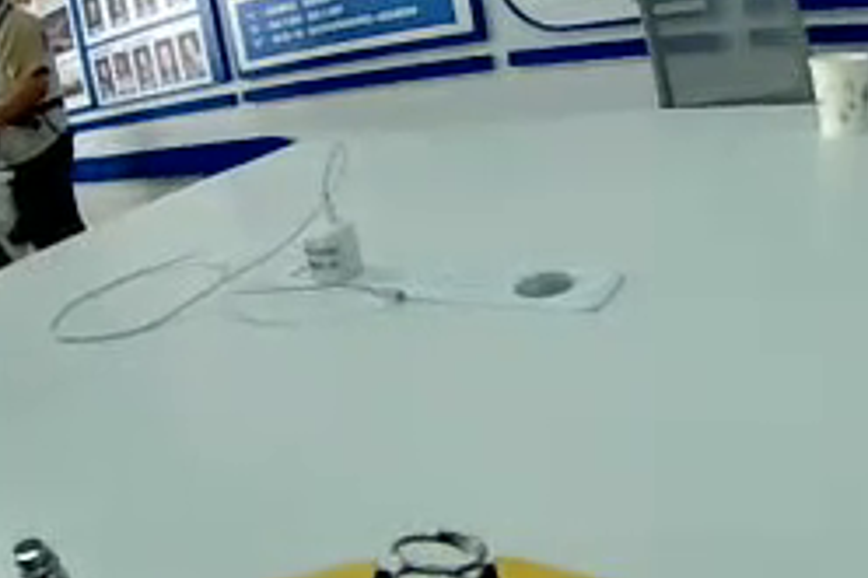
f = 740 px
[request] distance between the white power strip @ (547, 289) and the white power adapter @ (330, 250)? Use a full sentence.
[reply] The segment joining the white power strip @ (547, 289) and the white power adapter @ (330, 250) has a length of 165 mm.
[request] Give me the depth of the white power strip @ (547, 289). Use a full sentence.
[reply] The z-distance from the camera to the white power strip @ (547, 289) is 471 mm.
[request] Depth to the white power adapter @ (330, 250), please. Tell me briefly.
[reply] The depth of the white power adapter @ (330, 250) is 536 mm.
